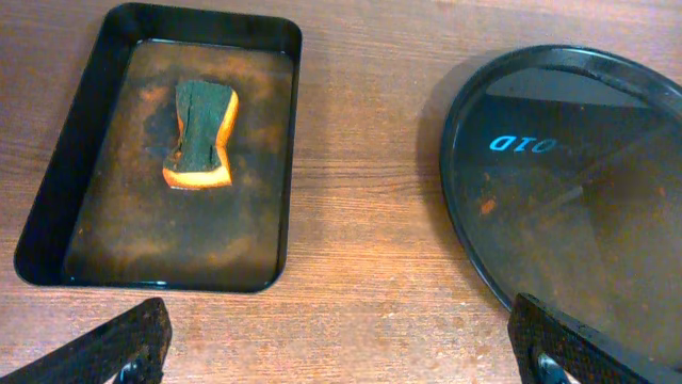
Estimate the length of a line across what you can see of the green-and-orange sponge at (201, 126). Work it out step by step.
Actual size: about 10.0 cm
Endpoints: (196, 189), (205, 81)
Size in the image = sqrt((205 - 196)^2 + (189 - 81)^2) = 108 px
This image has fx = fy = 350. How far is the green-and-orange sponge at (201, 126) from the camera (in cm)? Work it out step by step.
Distance from the camera = focal length * actual size / size in the image = 350 * 10.0 / 108 = 32.4 cm
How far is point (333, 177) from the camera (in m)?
0.333
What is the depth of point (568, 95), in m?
0.409
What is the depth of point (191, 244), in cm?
29.0
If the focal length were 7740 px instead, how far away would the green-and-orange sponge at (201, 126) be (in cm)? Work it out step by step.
Distance from the camera = focal length * actual size / size in the image = 7740 * 10.0 / 108 = 716.7 cm
